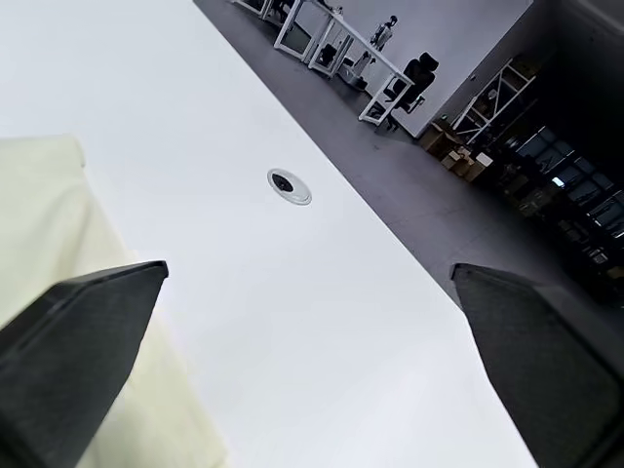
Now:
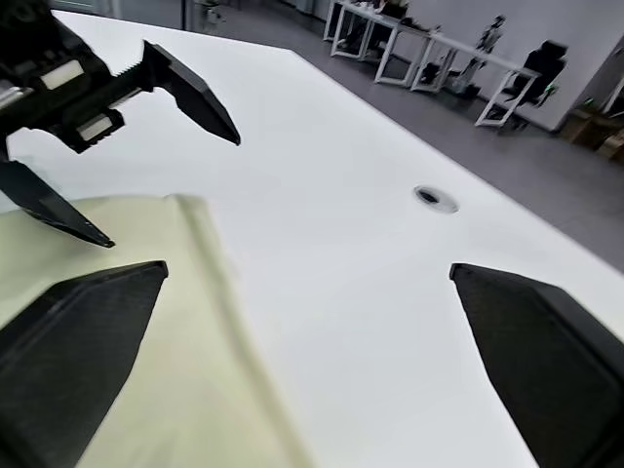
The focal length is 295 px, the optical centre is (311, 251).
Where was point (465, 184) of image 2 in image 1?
[323, 175]
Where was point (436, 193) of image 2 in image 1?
[290, 180]
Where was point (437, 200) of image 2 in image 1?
[290, 188]
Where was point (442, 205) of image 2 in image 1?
[294, 194]
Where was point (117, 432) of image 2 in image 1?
out of view
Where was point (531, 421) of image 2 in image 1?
on the gripper
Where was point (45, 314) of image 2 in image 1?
on the gripper
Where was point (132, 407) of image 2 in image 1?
out of view
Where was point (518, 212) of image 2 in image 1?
[365, 210]
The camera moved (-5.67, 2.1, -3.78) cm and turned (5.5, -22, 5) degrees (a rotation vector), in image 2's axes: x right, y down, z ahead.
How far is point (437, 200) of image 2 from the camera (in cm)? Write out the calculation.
Match in image 1: (290, 188)
Lens distortion: small
With the camera's turn undone = (290, 188) rotated by (-5.5, 22, -5) degrees = (401, 212)
Parallax in x = 401 − 437 = -36 px
Pixels from centre = 401 − 311 = 90 px
Depth = (focal length × move right − pixels from centre × move ahead) ÷ parallax = (295 × (-5.67) − 90 × (-3.78)) ÷ (-36) = (-1672.65 − (-340.2)) ÷ (-36) = -1332.45 ÷ (-36) = 37.0 cm
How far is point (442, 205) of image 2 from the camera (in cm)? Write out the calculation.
Match in image 1: (294, 194)
Lens distortion: small
With the camera's turn undone = (294, 194) rotated by (-5.5, 22, -5) degrees = (406, 218)
Parallax in x = 406 − 442 = -36 px
Pixels from centre = 406 − 311 = 95 px
Depth = (focal length × move right − pixels from centre × move ahead) ÷ parallax = (295 × (-5.67) − 95 × (-3.78)) ÷ (-36) = (-1672.65 − (-359.1)) ÷ (-36) = -1313.55 ÷ (-36) = 36.5 cm
